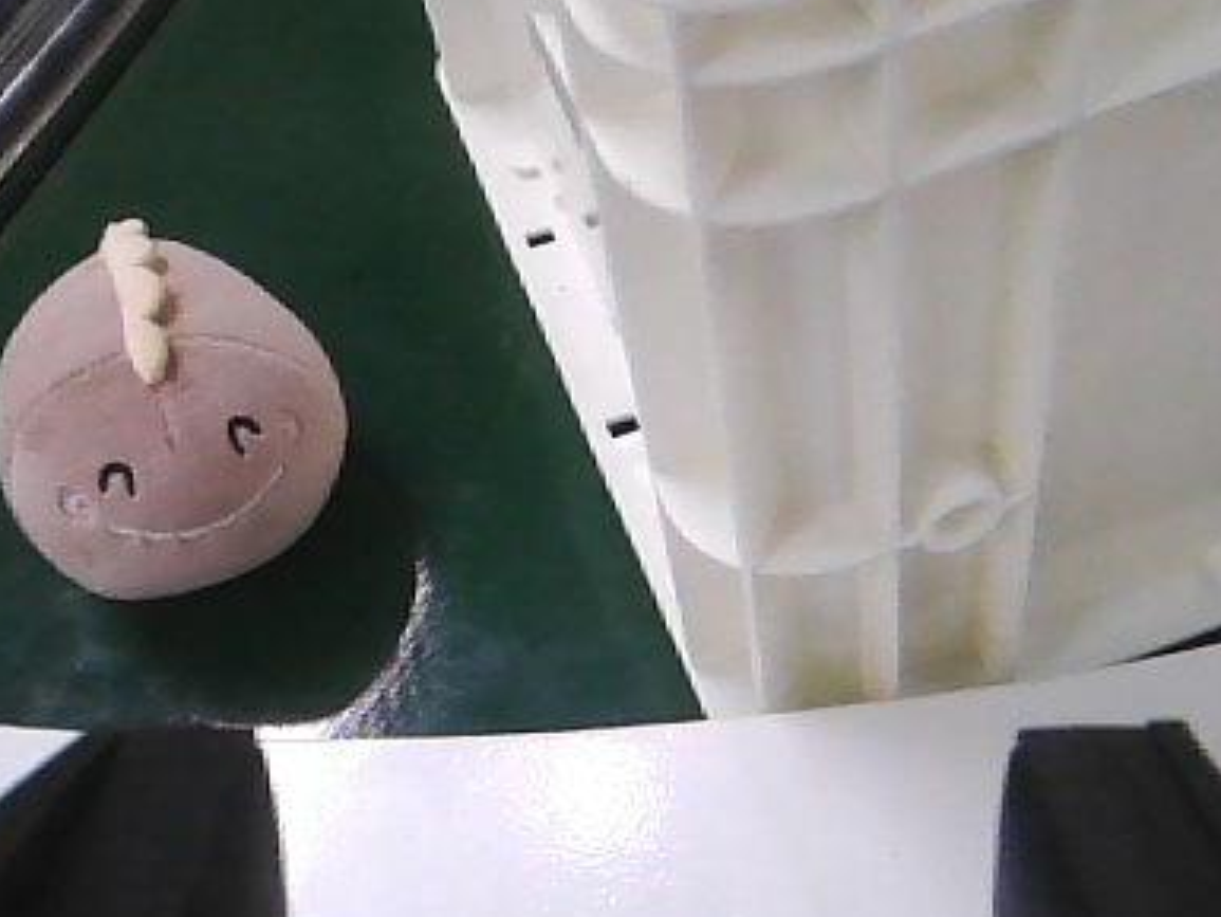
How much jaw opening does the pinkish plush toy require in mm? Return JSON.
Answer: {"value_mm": 85}
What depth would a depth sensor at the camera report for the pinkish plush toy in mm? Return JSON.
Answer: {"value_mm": 356}
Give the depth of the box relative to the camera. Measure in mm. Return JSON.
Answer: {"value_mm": 228}
